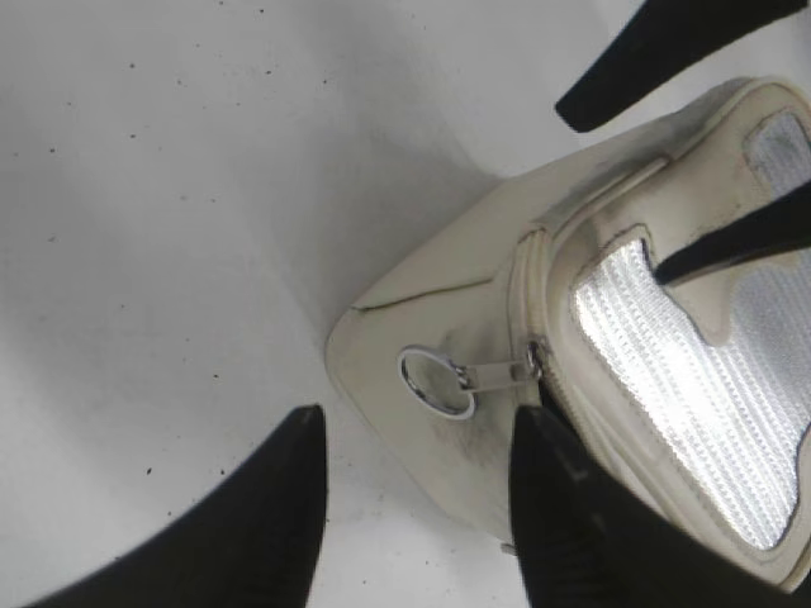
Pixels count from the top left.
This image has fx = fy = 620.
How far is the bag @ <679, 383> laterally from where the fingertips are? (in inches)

3.2 right

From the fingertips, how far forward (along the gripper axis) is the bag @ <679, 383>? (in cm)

7.2

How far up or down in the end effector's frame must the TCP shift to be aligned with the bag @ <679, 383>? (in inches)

0.9 down

